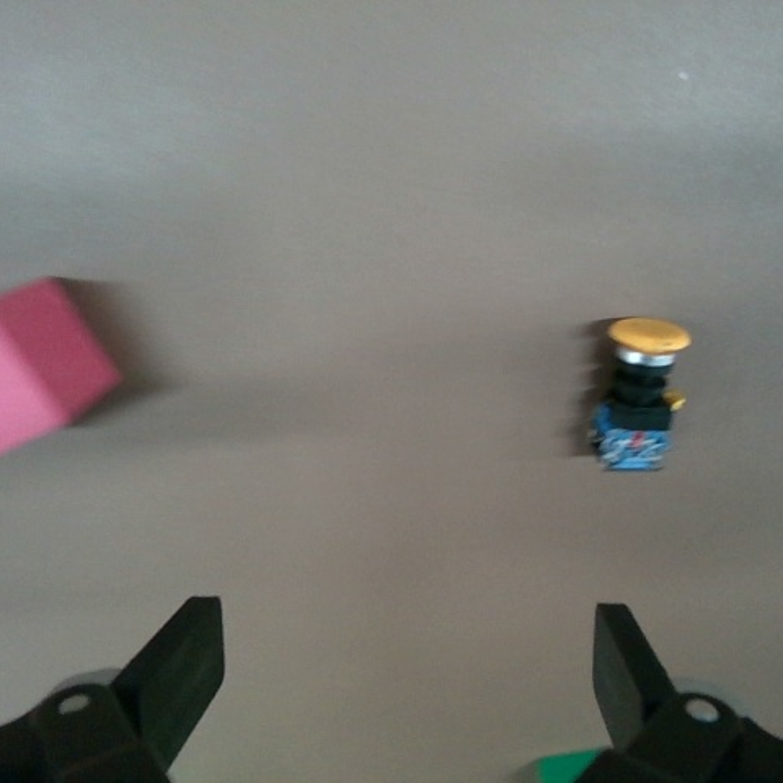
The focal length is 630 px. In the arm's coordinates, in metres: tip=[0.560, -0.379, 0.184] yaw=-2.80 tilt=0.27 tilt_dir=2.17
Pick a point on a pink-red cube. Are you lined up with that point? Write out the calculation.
Pink-red cube: pixel (13, 366)
Where the gripper would land: (404, 393)
Error right in the picture ~ -0.163 m
Error up in the picture ~ 0.042 m
Picture right, in the arm's axes = (cos(yaw), sin(yaw)) = (cos(-2.80), sin(-2.80)) = (-0.942, -0.335)
Picture up, in the arm's axes = (-sin(yaw), cos(yaw)) = (0.335, -0.942)
Move = error right * picture right + error up * picture up = -0.163 * (-0.942, -0.335) + 0.042 * (0.335, -0.942) = (0.168, 0.015) m
Target = tip + move = (0.560, -0.379) + (0.168, 0.015) = (0.728, -0.364) m
Length of the move = sqrt(0.168**2 + 0.015**2) = 0.169 m
Lined up (within 0.02 m)? 0.169 >= 0.02, so no
